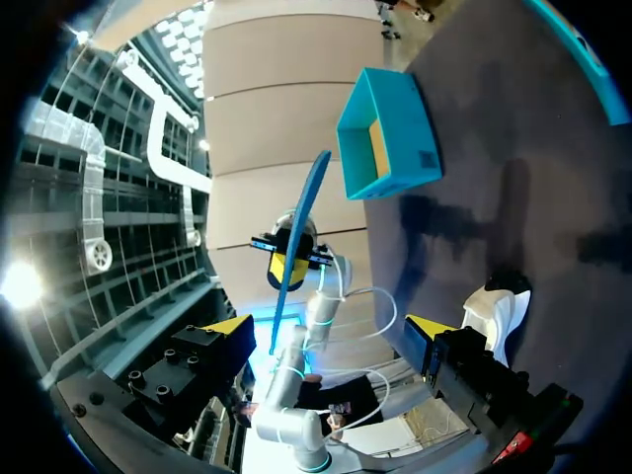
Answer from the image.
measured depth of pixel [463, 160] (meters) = 0.33
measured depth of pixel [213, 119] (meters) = 1.47
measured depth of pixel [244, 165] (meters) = 1.77
